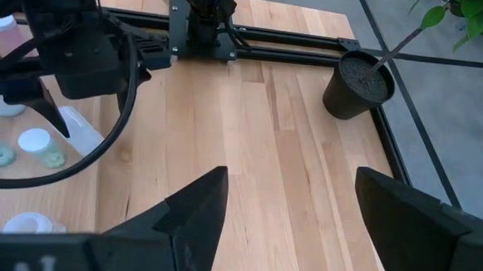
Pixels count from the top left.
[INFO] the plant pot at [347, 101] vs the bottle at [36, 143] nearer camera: The bottle
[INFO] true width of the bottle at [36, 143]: 27 mm
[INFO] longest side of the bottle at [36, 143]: 59 mm
